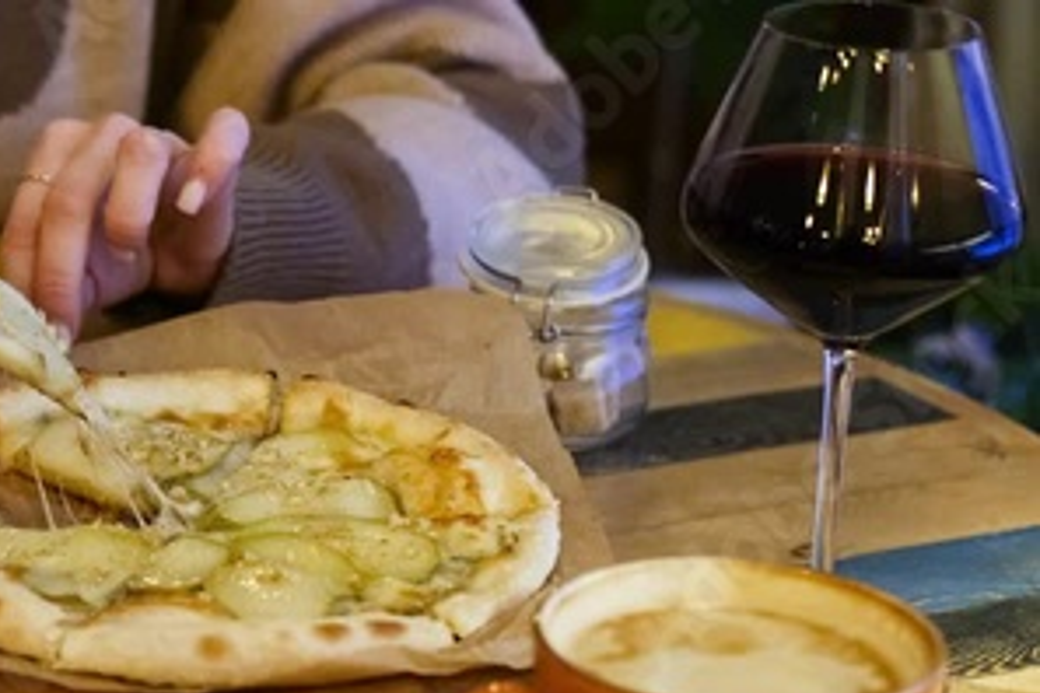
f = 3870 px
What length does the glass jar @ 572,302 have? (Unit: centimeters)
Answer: 10 cm
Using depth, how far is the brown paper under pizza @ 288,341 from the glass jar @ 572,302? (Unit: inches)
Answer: 4 in
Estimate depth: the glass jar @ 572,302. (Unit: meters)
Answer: 1.46 m
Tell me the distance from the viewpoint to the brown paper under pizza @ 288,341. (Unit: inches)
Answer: 57 in
